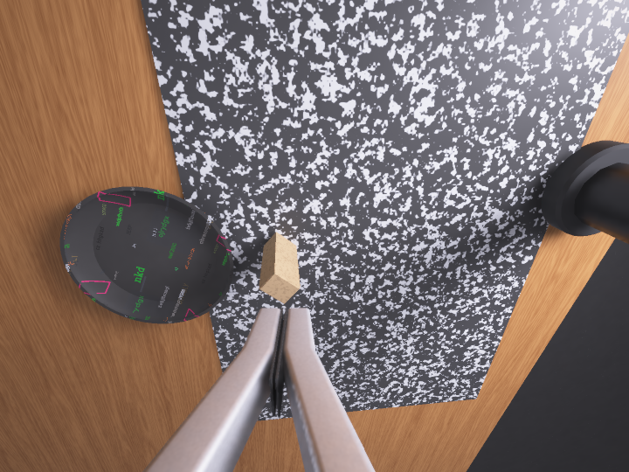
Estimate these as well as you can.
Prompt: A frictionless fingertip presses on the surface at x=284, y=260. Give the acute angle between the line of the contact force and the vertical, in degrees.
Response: ~90 degrees

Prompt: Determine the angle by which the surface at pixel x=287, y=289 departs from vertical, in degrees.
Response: ~90 degrees

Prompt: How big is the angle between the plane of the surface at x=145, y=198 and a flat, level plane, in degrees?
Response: ~30 degrees

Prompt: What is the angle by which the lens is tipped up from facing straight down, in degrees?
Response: ~28 degrees

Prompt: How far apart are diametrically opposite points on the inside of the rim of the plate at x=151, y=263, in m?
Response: ~0.14 m

